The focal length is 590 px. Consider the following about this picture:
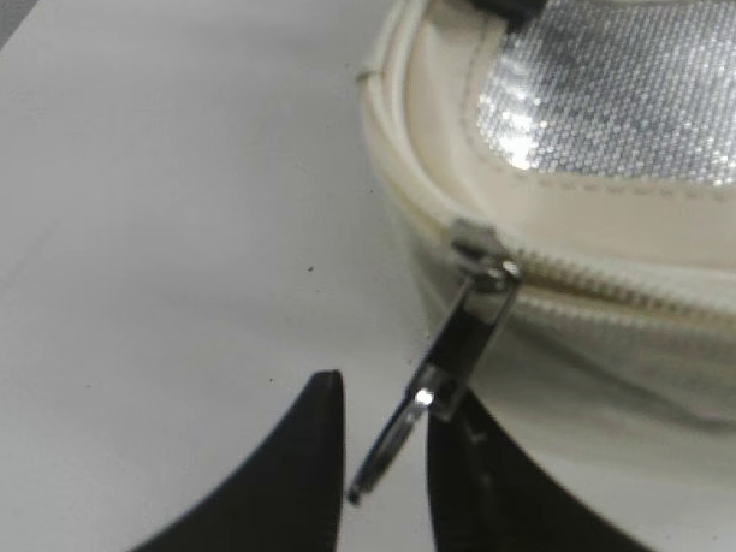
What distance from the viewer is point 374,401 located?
0.236 m

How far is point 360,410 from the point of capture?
23.5cm

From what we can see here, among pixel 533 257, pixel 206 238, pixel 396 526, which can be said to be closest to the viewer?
pixel 533 257

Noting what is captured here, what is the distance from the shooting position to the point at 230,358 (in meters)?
0.255

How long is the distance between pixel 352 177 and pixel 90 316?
138 mm

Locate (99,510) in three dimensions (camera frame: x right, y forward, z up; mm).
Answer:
(-105, 238, -91)

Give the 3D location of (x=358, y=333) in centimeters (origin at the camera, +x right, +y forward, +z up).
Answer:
(-0.4, 24.9, -2.4)

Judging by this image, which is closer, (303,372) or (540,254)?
(540,254)

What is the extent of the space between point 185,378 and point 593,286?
0.671 feet

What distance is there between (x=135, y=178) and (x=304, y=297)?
120mm

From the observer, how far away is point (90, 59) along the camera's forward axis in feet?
1.155

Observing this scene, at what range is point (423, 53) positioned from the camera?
4.32 inches

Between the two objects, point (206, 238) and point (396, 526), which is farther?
point (206, 238)

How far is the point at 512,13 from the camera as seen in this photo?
0.114m

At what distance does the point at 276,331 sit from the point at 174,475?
0.068m

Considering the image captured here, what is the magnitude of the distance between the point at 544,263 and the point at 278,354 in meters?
0.178

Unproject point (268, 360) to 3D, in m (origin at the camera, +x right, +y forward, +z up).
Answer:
(-0.042, 0.251, -0.035)

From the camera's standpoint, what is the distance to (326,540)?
96 millimetres

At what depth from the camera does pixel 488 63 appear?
0.363 ft

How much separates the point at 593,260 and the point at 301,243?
0.641 feet

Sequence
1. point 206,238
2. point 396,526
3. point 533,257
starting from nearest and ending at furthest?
point 533,257, point 396,526, point 206,238

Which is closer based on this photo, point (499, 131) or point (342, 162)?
point (499, 131)

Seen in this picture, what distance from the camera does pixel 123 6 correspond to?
1.201ft
